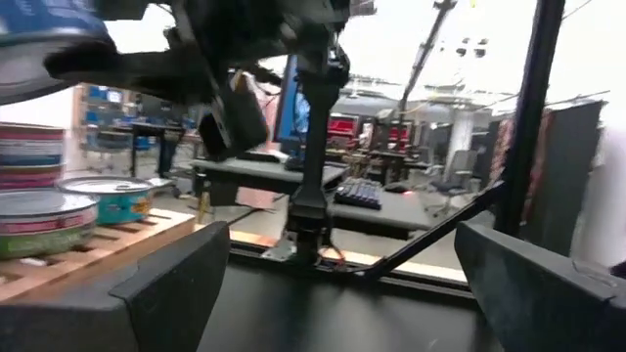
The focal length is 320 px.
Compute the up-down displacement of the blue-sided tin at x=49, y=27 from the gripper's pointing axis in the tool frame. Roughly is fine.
Around 3 inches up, I think.
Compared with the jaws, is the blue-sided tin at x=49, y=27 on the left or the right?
That's left.
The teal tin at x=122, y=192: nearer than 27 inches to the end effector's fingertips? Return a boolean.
True
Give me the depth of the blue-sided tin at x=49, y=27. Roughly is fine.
Its depth is about 6 inches.
